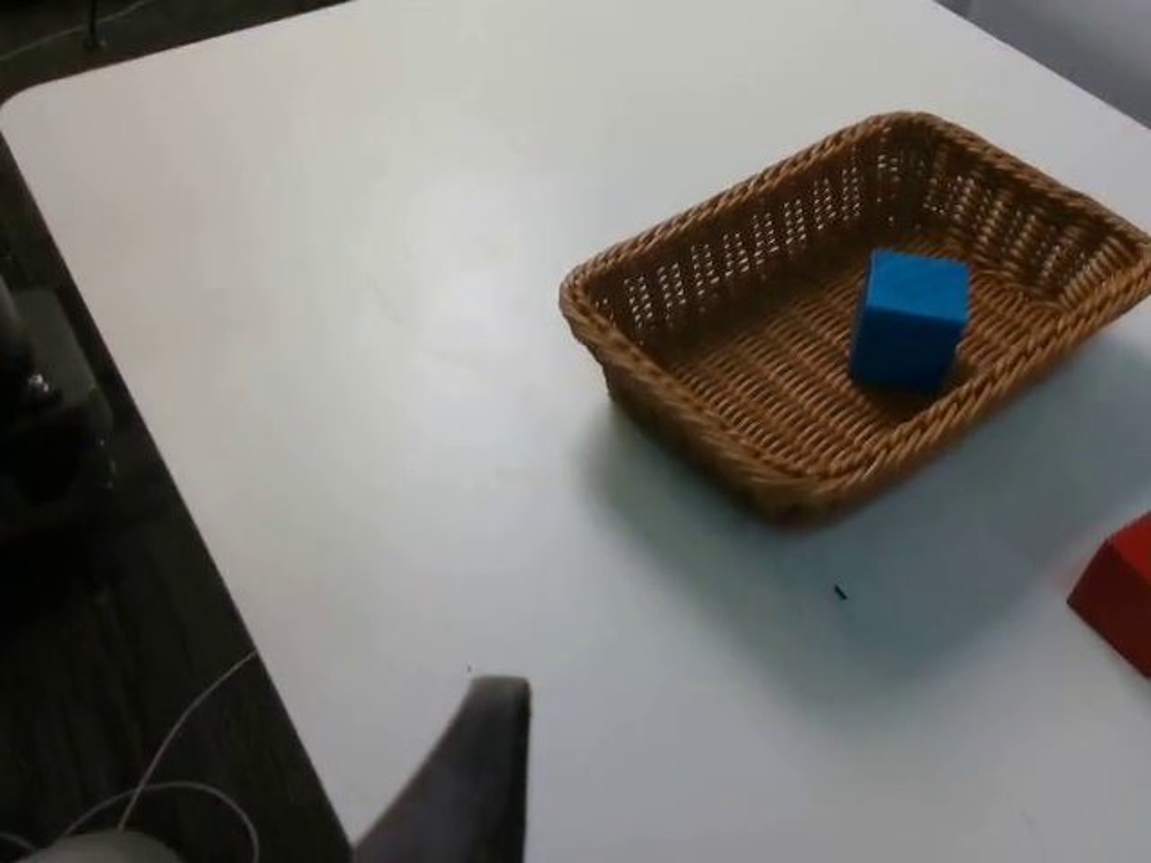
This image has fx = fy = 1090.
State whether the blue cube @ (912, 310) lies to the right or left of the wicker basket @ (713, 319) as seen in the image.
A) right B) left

A) right

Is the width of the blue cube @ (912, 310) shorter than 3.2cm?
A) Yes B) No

B) No

